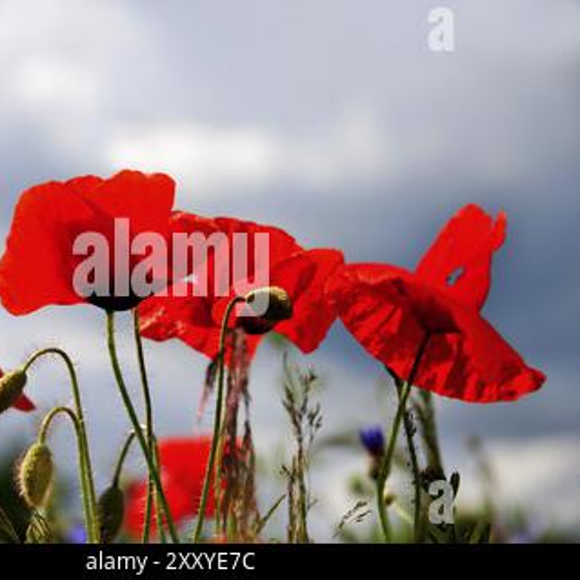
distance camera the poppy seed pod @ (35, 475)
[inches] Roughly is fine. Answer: 23
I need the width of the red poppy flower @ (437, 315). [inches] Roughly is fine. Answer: 3
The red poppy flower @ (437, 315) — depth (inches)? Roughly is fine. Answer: 24
